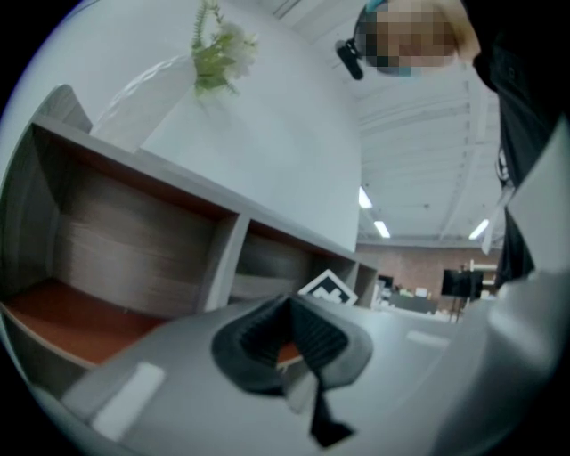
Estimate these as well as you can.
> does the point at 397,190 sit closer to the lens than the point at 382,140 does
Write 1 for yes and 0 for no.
0
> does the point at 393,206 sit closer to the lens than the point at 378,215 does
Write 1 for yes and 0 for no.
1
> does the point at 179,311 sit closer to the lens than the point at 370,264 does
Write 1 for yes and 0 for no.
1
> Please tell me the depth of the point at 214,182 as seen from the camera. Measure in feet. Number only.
0.7
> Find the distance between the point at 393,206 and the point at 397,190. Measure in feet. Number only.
2.2
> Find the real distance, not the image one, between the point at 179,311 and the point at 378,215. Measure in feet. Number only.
13.4
